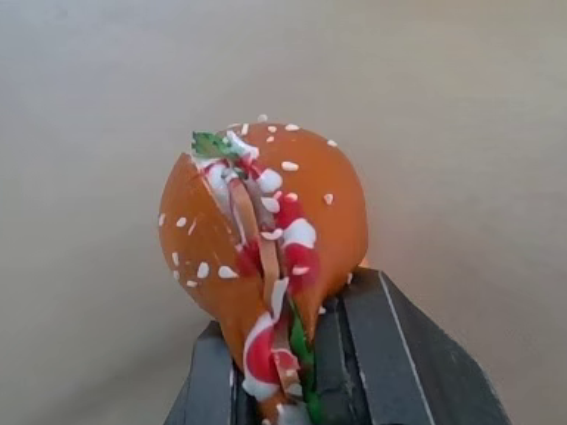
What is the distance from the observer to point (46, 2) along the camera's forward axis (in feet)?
0.60

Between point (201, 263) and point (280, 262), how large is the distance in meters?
0.01

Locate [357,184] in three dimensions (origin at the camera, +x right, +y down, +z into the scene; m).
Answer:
(0.012, -0.004, 0.097)

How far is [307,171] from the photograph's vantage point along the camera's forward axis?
0.288 ft

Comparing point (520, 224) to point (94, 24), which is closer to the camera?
point (520, 224)

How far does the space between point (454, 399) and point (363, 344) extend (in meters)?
0.01

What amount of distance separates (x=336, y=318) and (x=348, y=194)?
0.88 inches

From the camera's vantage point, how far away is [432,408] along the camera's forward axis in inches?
2.38

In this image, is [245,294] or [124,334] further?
[124,334]

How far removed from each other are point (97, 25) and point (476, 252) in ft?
0.42

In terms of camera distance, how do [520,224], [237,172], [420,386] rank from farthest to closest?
[520,224]
[237,172]
[420,386]

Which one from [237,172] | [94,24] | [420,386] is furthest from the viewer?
[94,24]

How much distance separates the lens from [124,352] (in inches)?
4.11

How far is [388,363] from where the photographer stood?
6.6cm

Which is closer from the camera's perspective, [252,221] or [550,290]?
[252,221]

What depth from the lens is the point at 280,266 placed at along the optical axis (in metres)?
0.08

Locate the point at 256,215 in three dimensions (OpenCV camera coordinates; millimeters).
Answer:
(-4, 0, 80)

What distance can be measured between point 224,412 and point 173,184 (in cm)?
4.0

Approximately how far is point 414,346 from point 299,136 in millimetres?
41

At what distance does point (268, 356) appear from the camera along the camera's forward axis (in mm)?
70

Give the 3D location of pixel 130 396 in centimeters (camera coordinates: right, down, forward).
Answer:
(-2.7, 3.3, 10.0)

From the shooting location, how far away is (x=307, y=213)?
8.2cm

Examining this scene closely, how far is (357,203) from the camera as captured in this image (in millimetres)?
93
